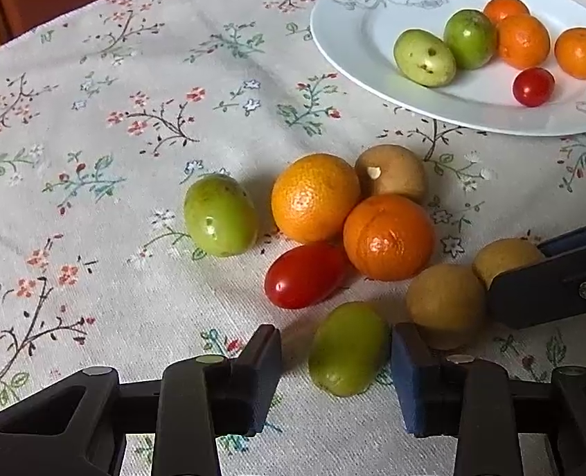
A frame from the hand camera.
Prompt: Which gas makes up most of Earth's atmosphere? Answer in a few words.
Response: Nitrogen gas.

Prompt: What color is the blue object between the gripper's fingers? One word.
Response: Green

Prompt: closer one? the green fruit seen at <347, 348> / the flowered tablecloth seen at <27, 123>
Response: The green fruit is the nearer one.

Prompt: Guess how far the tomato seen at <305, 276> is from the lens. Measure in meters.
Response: It's about 0.174 m away.

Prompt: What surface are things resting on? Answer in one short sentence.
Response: They are on a table covered with a pale cloth with a floral print.

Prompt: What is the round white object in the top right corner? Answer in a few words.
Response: A white plate.

